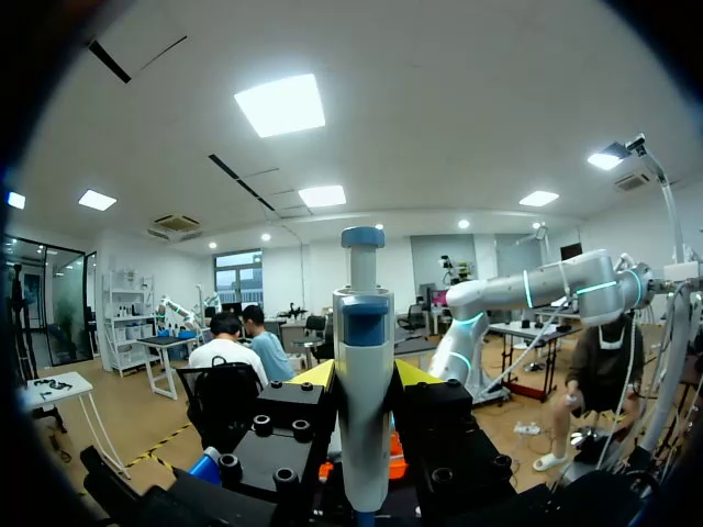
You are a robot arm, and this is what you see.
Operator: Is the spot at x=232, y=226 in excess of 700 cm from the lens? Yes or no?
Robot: no
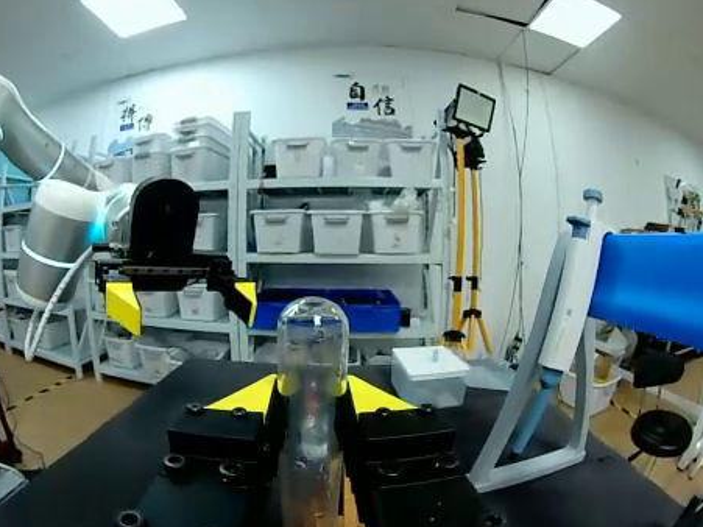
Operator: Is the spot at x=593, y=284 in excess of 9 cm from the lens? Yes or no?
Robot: yes
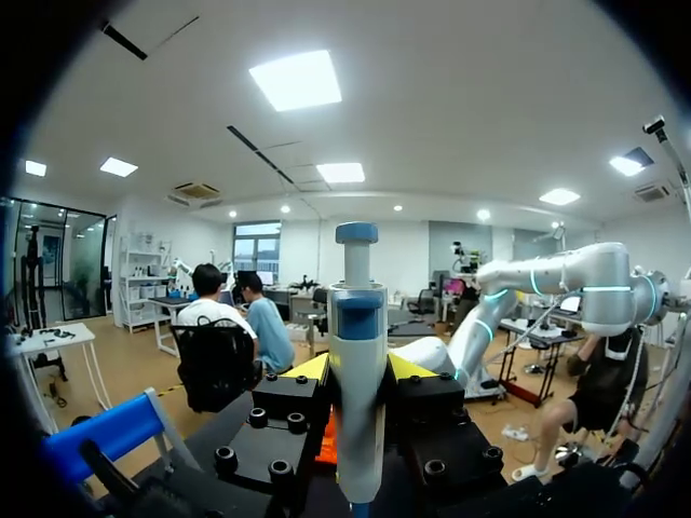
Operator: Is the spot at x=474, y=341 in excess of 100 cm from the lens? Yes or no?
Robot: no
